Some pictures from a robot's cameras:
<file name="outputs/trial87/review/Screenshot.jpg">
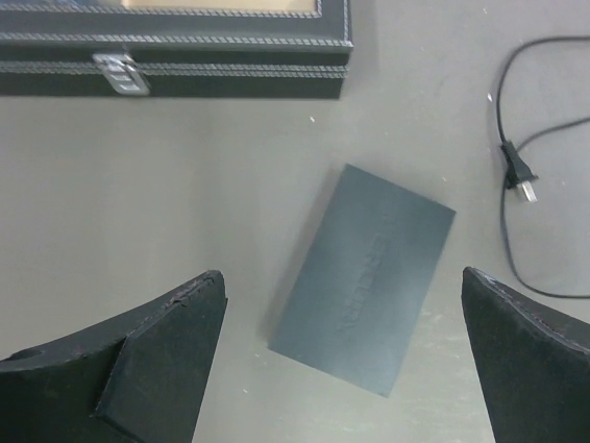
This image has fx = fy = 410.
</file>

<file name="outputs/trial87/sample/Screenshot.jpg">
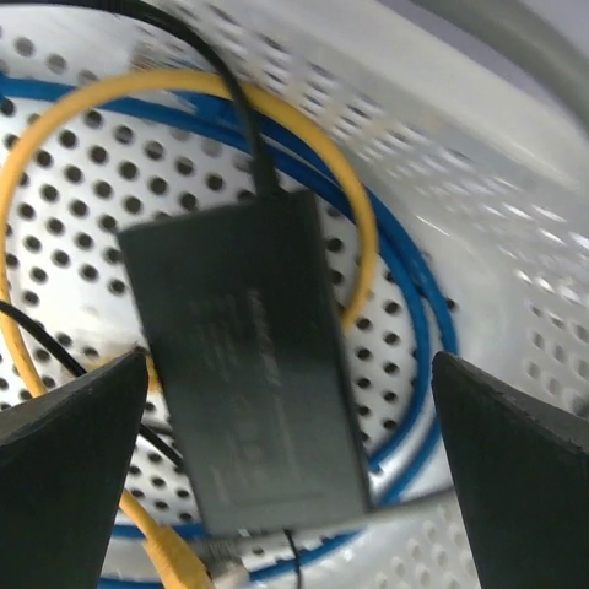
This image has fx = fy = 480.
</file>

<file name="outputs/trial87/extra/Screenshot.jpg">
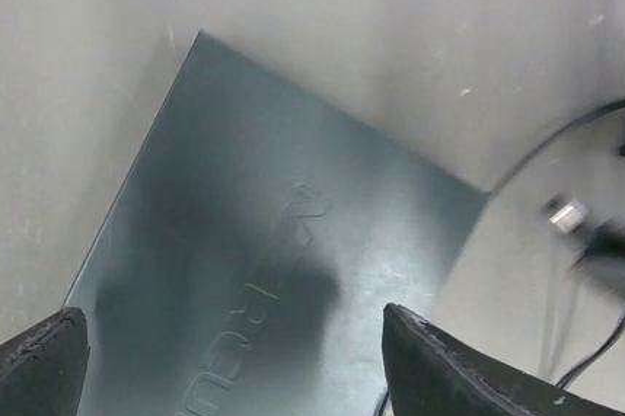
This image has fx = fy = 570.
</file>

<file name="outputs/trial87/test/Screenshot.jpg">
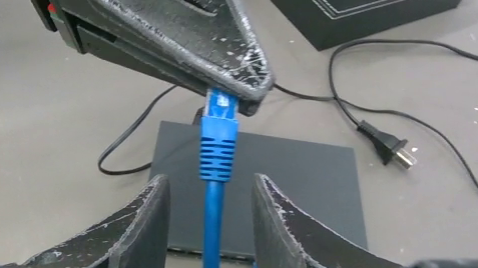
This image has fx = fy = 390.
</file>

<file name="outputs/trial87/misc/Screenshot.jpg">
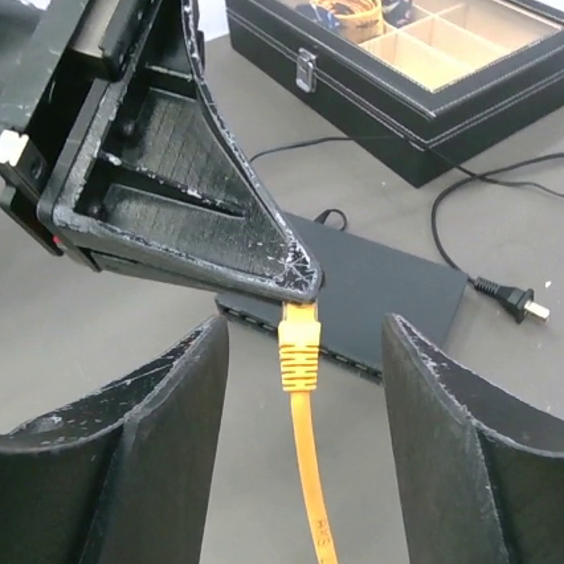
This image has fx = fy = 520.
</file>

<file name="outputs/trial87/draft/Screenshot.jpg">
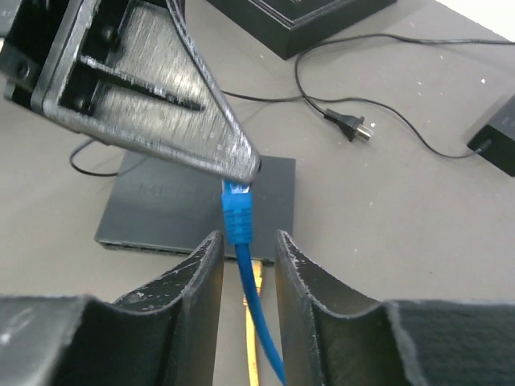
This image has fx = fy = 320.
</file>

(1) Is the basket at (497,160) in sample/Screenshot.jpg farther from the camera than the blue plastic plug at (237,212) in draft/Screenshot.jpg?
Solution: no
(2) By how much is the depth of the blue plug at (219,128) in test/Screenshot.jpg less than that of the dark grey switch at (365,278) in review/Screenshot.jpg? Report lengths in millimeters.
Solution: 181 mm
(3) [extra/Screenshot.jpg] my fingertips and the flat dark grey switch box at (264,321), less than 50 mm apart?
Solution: yes
